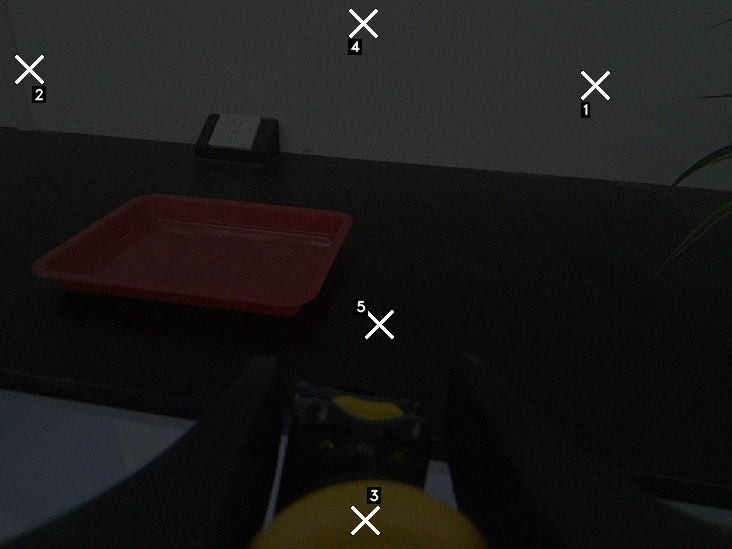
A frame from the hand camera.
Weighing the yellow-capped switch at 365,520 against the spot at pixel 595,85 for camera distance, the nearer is the yellow-capped switch at 365,520.
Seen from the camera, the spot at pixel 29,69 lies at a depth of 122 cm.
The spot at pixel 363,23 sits 105 cm from the camera.
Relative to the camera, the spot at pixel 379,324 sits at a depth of 63 cm.
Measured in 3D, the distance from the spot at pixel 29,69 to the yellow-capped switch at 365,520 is 139 cm.
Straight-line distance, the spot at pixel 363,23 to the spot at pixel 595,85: 44 cm.
